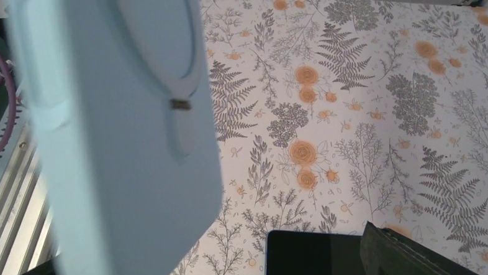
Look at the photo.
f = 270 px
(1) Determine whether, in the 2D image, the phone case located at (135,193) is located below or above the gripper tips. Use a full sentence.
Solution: The phone case located at (135,193) appears above the gripper tips in the 2D image.
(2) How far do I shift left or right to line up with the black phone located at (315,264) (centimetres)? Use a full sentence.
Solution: The arm's lateral step to align the jaws with the black phone located at (315,264) is 8.9 cm to the right.
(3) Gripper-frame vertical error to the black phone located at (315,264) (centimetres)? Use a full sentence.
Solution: The TCP, moving up or down in the gripper's frame to center on the black phone located at (315,264), needs to go 20.3 cm down.
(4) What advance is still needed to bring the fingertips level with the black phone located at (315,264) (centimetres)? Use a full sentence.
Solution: Measured along the approach axis, the fingertips are short of the black phone located at (315,264) by 17.6 cm.
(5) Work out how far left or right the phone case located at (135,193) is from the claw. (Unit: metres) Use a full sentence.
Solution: Laterally, the phone case located at (135,193) lies away from the gripper tips by 0.023 m to the left.
